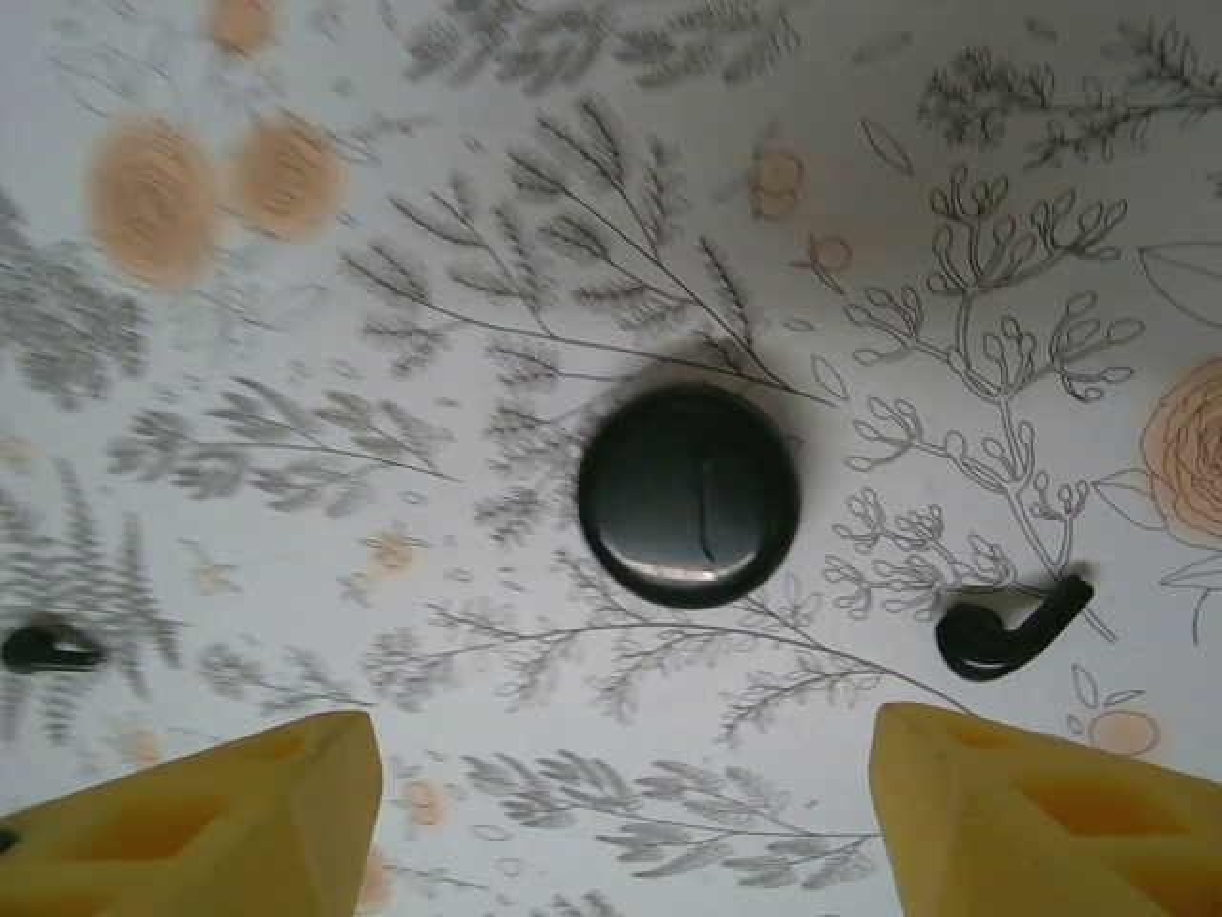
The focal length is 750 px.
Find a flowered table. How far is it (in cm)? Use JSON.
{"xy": [384, 232], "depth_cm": 18.0}
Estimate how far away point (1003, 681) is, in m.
0.16
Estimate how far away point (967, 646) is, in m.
0.16
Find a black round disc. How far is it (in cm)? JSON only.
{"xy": [688, 499], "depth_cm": 15.5}
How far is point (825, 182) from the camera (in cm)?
15.3
